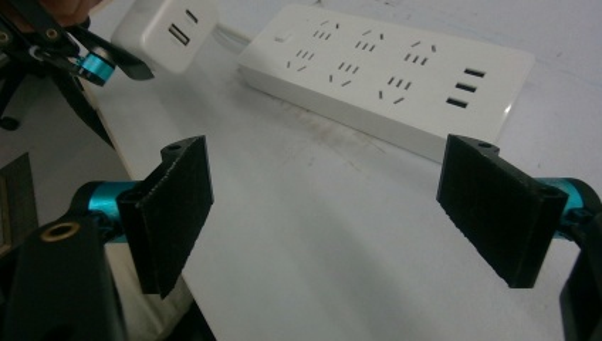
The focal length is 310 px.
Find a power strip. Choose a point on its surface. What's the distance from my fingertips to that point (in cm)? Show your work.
Where the fingertips would meet: pixel (324, 188), depth ≈ 11.2 cm
Power strip: pixel (415, 85), depth ≈ 21.1 cm
Forward = object depth − fingertip depth = 21.1 − 11.2 = 9.9 cm
Right of the fingertips ≈ 7.0 cm
Down from the fingertips ≈ -6.4 cm
Distance = √(forward² + right² + down²) = √(9.9² + 7.0² + (-6.4)²) = 13.7 cm
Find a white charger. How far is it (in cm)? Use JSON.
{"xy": [163, 30], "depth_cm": 15.7}
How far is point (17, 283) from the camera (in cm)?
5.3
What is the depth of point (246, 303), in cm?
19.7
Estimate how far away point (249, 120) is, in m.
0.276
